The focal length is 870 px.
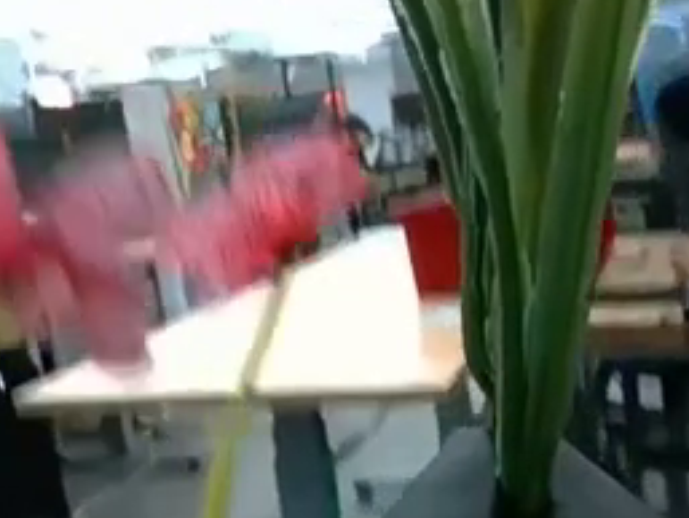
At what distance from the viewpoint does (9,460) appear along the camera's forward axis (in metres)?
3.211

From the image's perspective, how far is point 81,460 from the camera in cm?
390.1

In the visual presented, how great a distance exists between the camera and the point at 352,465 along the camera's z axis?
3.183 m

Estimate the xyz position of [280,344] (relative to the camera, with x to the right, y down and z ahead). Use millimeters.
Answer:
(-119, 167, 1679)

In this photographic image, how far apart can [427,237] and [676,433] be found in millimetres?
1028

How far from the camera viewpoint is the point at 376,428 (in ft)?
11.468

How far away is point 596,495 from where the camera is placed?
3.16 inches

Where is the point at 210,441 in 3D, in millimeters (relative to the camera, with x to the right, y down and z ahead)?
(-584, 810, 3863)

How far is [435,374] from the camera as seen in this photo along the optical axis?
1308 mm

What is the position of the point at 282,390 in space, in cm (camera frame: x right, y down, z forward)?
(-9.3, 20.6, 135.8)

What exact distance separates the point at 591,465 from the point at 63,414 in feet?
4.911

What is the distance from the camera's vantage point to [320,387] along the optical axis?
4.380 ft

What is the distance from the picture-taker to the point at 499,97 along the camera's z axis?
8.7cm

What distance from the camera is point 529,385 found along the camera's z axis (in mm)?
86
